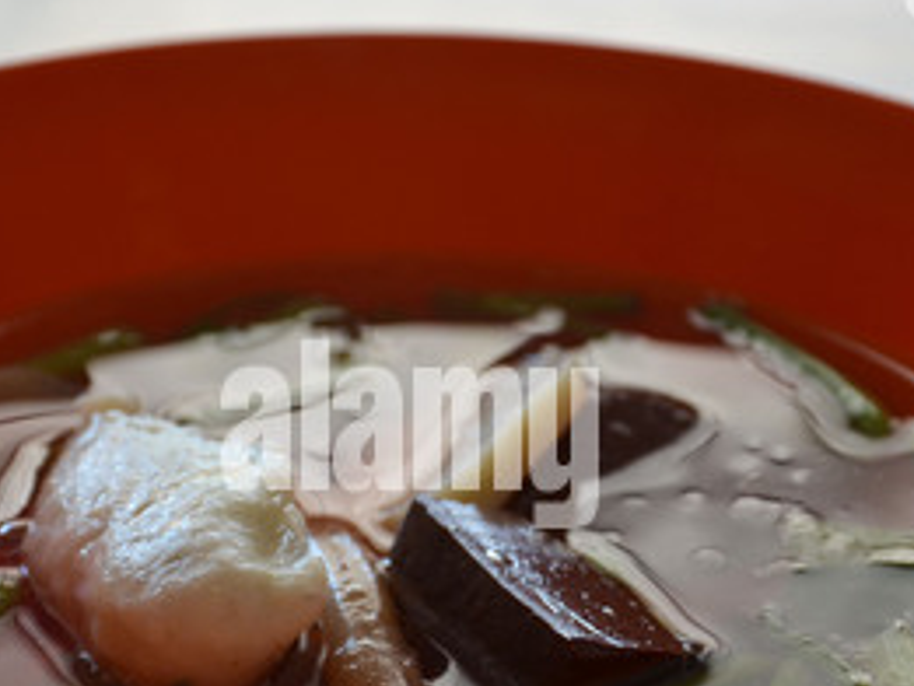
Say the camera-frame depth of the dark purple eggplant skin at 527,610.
The dark purple eggplant skin at 527,610 sits about 27.8 cm away.
